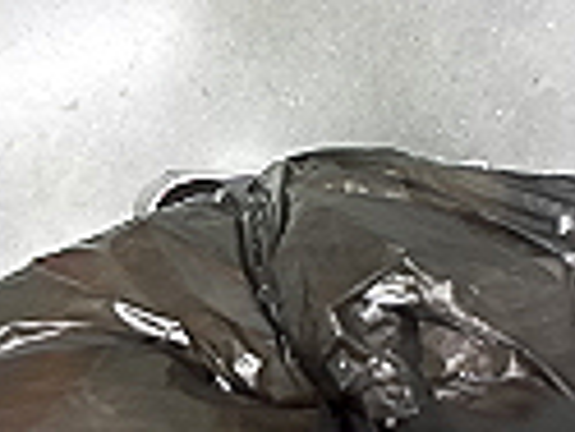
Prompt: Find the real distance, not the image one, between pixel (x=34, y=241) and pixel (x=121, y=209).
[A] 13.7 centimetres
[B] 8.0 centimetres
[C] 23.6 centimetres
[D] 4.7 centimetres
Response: [A] 13.7 centimetres

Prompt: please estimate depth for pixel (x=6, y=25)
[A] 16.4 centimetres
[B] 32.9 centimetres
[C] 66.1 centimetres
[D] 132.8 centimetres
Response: [C] 66.1 centimetres

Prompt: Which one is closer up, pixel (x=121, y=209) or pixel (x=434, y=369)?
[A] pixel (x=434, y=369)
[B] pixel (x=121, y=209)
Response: [A] pixel (x=434, y=369)

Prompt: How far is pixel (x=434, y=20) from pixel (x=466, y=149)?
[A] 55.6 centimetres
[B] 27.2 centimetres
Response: [B] 27.2 centimetres

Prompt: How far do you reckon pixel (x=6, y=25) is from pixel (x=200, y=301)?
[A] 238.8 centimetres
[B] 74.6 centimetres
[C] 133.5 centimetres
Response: [B] 74.6 centimetres

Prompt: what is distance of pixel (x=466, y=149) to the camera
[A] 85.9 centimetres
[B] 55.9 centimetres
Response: [A] 85.9 centimetres

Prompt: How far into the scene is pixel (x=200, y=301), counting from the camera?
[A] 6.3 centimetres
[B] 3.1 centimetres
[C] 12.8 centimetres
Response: [C] 12.8 centimetres

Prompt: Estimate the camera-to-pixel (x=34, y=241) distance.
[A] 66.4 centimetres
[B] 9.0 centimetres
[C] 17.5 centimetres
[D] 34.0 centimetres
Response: [A] 66.4 centimetres

